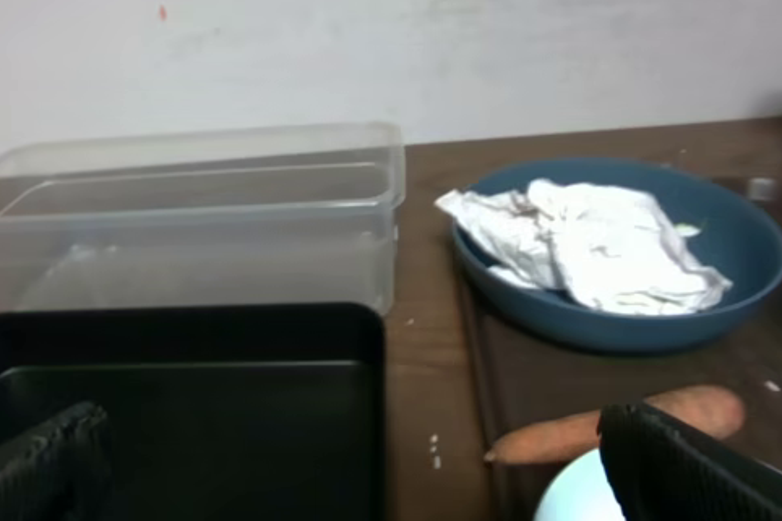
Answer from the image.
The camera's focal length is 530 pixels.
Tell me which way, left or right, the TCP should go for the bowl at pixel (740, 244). right
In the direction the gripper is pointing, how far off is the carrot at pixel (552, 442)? around 10.6 centimetres
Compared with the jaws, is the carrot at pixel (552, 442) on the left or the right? right
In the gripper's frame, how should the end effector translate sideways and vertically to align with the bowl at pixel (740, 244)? right: 25.1 centimetres / down: 7.7 centimetres
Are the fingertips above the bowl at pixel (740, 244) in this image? no
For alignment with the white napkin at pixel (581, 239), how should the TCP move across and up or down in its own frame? right: 14.6 centimetres / down: 7.3 centimetres
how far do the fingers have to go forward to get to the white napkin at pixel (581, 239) around 23.1 centimetres
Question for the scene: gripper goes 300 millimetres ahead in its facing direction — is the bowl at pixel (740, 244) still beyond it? no
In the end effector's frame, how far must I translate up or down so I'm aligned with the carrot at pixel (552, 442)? down: 11.6 centimetres
